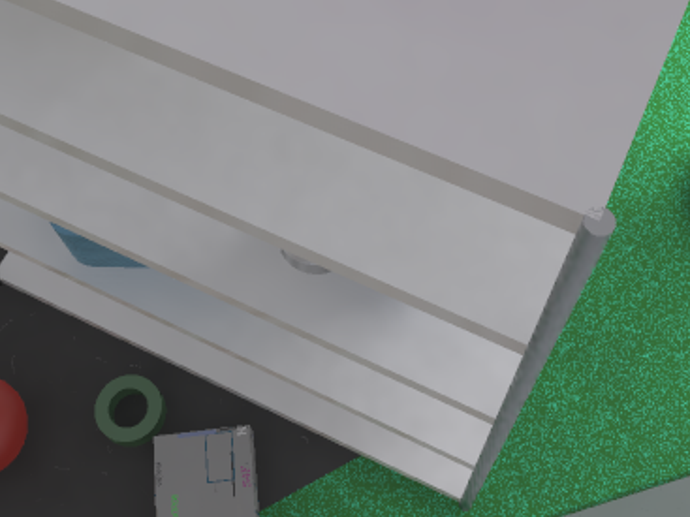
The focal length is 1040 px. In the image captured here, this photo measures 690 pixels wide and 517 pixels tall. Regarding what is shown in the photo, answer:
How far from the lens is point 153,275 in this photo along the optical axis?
743mm

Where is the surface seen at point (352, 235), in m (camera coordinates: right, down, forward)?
(0.003, -0.010, 0.458)

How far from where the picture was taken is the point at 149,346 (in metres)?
0.86

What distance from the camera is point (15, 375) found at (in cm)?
87.5

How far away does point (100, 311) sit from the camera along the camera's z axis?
2.878 ft

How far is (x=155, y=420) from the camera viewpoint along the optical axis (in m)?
0.84

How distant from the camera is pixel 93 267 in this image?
74.6 cm

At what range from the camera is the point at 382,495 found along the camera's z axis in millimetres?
832

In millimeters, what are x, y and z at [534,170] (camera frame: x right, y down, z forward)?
(58, -27, 318)

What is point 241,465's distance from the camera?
0.81m

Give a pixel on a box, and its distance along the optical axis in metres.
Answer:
[205, 489], 0.809 metres
